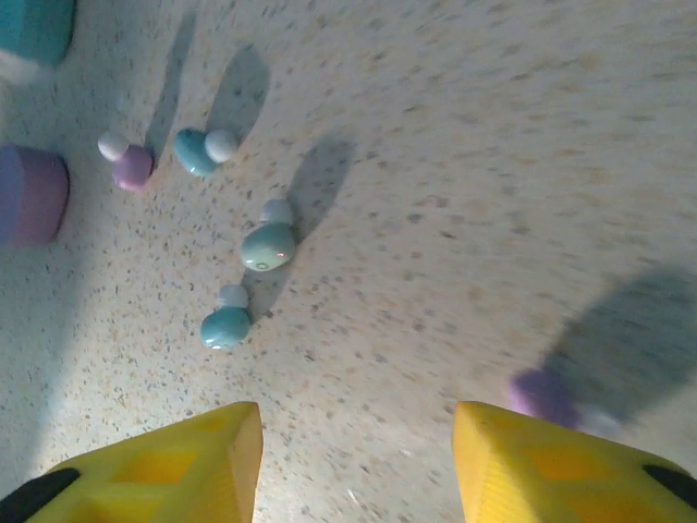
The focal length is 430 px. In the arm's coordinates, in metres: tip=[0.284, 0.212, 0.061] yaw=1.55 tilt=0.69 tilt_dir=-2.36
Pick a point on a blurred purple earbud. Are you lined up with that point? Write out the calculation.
Blurred purple earbud: pixel (541, 394)
Spot straight below the gripper: (433, 374)
Offset right in the image ≈ 0.033 m
Offset up in the image ≈ 0.002 m
Image right, in the arm's axes = (cos(yaw), sin(yaw)) = (cos(1.55), sin(1.55)) = (0.021, 1.000)
Image up, in the arm's axes = (-sin(yaw), cos(yaw)) = (-1.000, 0.021)
Move = offset right × image right + offset up × image up = 0.033 × (0.021, 1.000) + 0.002 × (-1.000, 0.021) = (-0.001, 0.033) m
New position = tip + move = (0.284, 0.212) + (-0.001, 0.033) = (0.283, 0.245) m
Length of the move = √((-0.001)² + 0.033²) = 0.033 m
Lined up (within 0.02 m)? 0.033 ≥ 0.02, so no
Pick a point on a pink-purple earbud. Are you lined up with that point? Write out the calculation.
Pink-purple earbud: pixel (133, 166)
Spot straight below the gripper: (433, 374)
Offset right in the image ≈ -0.137 m
Offset up in the image ≈ 0.081 m
Image right, in the arm's axes = (cos(yaw), sin(yaw)) = (cos(1.55), sin(1.55)) = (0.021, 1.000)
Image up, in the arm's axes = (-sin(yaw), cos(yaw)) = (-1.000, 0.021)
Move = offset right × image right + offset up × image up = -0.137 × (0.021, 1.000) + 0.081 × (-1.000, 0.021) = (-0.084, -0.135) m
New position = tip + move = (0.284, 0.212) + (-0.084, -0.135) = (0.200, 0.077) m
Length of the move = √((-0.084)² + (-0.135)²) = 0.159 m
Lined up (within 0.02 m)? 0.159 ≥ 0.02, so no
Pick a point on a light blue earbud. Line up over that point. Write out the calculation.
Light blue earbud: pixel (196, 150)
Spot straight below the gripper: (433, 374)
Offset right in the image ≈ -0.091 m
Offset up in the image ≈ 0.080 m
Image right, in the arm's axes = (cos(yaw), sin(yaw)) = (cos(1.55), sin(1.55)) = (0.021, 1.000)
Image up, in the arm's axes = (-sin(yaw), cos(yaw)) = (-1.000, 0.021)
Move = offset right × image right + offset up × image up = -0.091 × (0.021, 1.000) + 0.080 × (-1.000, 0.021) = (-0.082, -0.089) m
New position = tip + move = (0.284, 0.212) + (-0.082, -0.089) = (0.202, 0.123) m
Length of the move = √((-0.082)² + (-0.089)²) = 0.121 m
Already lined up (within 0.02 m)? 0.121 ≥ 0.02, so no
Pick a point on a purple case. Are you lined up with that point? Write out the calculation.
Purple case: pixel (31, 196)
Spot straight below the gripper: (433, 374)
Offset right in the image ≈ -0.211 m
Offset up in the image ≈ 0.073 m
Image right, in the arm's axes = (cos(yaw), sin(yaw)) = (cos(1.55), sin(1.55)) = (0.021, 1.000)
Image up, in the arm's axes = (-sin(yaw), cos(yaw)) = (-1.000, 0.021)
Move = offset right × image right + offset up × image up = -0.211 × (0.021, 1.000) + 0.073 × (-1.000, 0.021) = (-0.077, -0.209) m
New position = tip + move = (0.284, 0.212) + (-0.077, -0.209) = (0.207, 0.003) m
Length of the move = √((-0.077)² + (-0.209)²) = 0.223 m
Lined up (within 0.02 m)? 0.223 ≥ 0.02, so no
